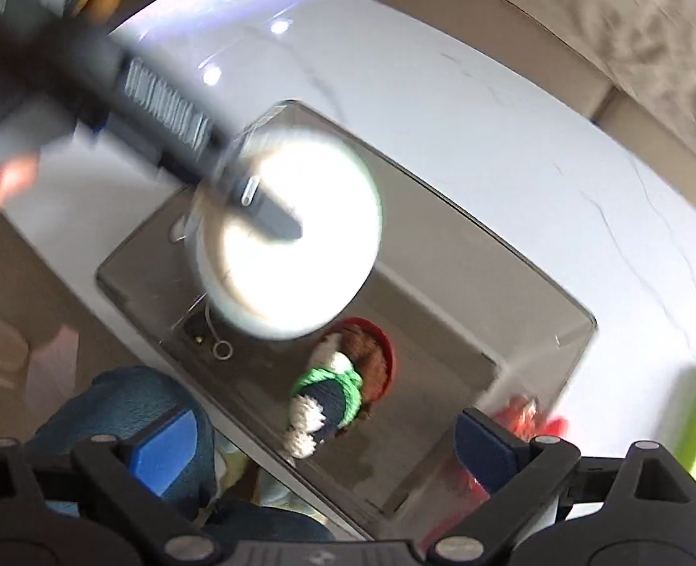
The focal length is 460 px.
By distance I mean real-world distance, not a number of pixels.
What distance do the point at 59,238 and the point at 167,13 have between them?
40.3 cm

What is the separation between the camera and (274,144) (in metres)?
0.22

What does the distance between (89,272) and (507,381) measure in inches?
16.54

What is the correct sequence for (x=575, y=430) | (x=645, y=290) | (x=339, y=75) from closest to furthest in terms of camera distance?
(x=575, y=430) < (x=645, y=290) < (x=339, y=75)

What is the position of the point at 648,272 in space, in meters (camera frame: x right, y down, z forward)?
(0.363, -0.017, 0.469)

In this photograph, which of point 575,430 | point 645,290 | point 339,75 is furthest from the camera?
point 339,75

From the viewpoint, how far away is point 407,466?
373mm

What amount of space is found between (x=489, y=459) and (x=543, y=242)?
419mm

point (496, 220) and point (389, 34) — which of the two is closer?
point (496, 220)

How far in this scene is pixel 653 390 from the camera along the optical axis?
1.353 feet

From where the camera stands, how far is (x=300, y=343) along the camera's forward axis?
0.40 meters

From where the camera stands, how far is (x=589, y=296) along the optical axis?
1.471 feet

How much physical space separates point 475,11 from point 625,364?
2.814 ft

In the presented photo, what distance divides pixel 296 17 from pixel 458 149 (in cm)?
31.6

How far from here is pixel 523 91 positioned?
1.835 feet

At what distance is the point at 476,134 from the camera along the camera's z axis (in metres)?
0.52

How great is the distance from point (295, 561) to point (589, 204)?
55.2 cm

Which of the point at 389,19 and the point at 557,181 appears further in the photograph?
the point at 389,19

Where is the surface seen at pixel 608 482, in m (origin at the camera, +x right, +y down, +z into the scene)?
(0.053, 0.039, 0.076)

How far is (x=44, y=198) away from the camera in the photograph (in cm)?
44.2

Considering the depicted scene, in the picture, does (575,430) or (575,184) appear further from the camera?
(575,184)

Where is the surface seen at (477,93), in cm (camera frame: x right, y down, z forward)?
(17.0, -24.7, 54.7)

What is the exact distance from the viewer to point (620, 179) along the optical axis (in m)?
0.52
